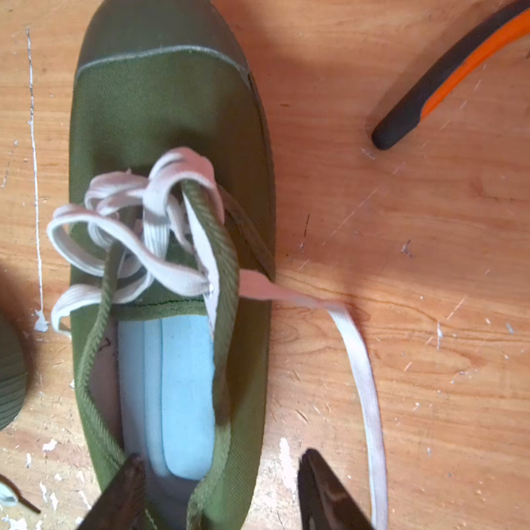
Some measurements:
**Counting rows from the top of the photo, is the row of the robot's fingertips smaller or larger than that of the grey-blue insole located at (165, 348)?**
larger

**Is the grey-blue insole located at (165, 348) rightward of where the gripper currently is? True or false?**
false

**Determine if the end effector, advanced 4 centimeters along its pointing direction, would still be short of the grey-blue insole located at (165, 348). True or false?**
true

